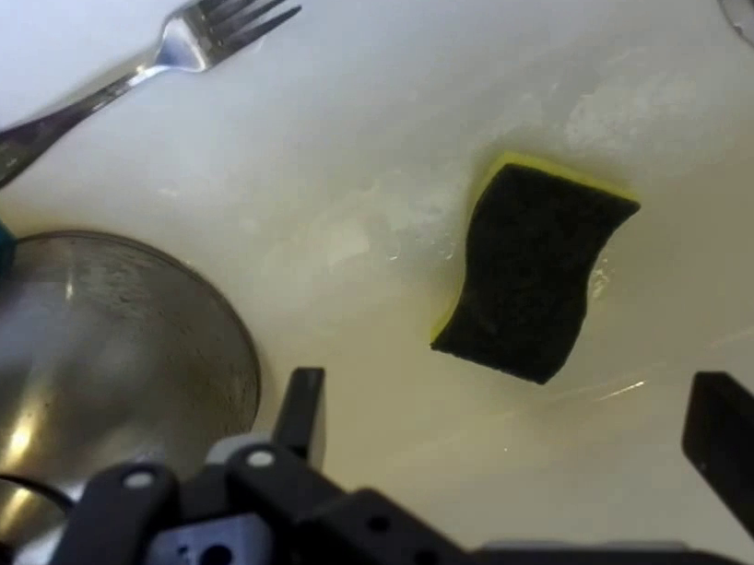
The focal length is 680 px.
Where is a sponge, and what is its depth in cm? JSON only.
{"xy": [549, 214], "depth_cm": 32.9}
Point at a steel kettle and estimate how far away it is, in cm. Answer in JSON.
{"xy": [74, 368], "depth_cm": 30.7}
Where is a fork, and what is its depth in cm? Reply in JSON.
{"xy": [213, 27], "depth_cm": 30.5}
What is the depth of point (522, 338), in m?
0.37
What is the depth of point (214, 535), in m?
0.11
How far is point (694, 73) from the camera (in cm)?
30.8
